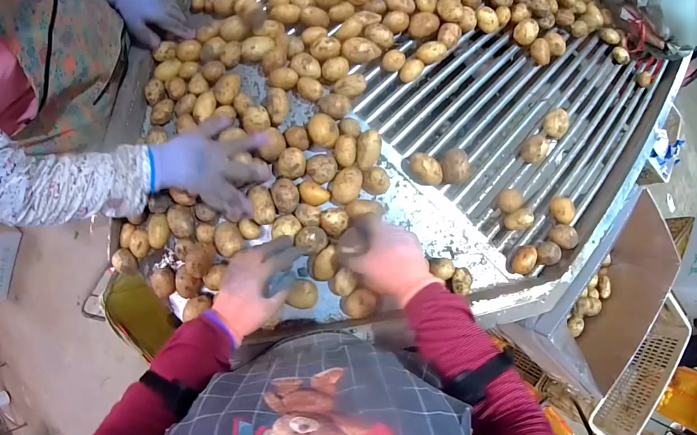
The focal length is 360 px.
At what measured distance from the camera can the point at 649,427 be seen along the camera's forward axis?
1043 millimetres

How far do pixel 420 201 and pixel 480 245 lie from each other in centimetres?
12.6

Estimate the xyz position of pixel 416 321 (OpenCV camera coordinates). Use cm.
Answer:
(7.9, 12.1, 39.9)

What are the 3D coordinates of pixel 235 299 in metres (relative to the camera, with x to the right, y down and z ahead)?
(-0.136, 0.096, 0.399)

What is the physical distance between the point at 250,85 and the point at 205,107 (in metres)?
0.09

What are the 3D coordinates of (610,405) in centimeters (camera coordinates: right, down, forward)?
(96.1, 67.4, 89.7)

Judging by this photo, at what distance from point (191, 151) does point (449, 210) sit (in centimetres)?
40.6

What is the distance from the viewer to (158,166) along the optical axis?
426 millimetres

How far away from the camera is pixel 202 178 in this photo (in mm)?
476

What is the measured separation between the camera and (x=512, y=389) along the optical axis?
0.30 meters

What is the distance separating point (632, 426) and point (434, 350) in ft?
3.56

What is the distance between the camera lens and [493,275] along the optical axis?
0.55m

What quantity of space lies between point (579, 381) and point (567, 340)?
3.69 inches

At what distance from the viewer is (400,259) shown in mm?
425

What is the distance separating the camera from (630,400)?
85.0 centimetres

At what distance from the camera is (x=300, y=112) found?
56.5 centimetres

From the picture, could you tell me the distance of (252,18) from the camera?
515 mm

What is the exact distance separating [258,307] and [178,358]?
116mm
